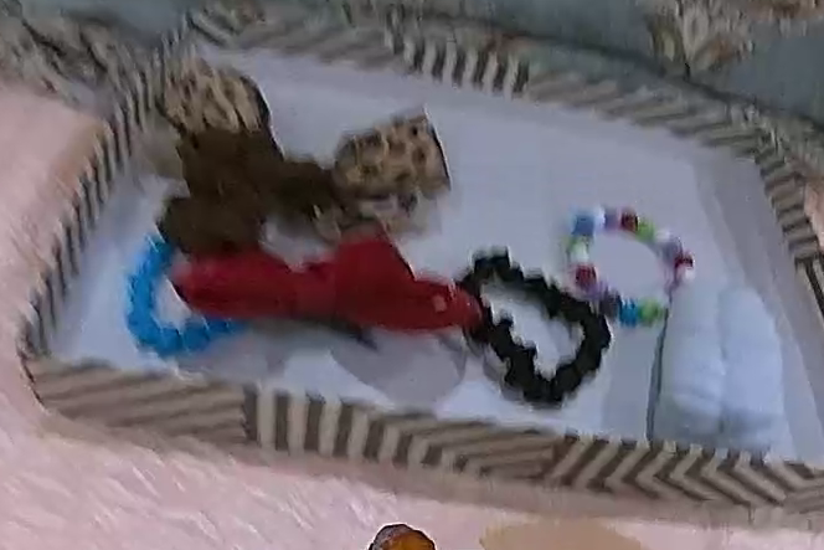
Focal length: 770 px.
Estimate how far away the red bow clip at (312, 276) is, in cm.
28.1
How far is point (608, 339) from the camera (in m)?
0.304
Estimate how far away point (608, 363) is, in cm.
31.1
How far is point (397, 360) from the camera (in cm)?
29.1
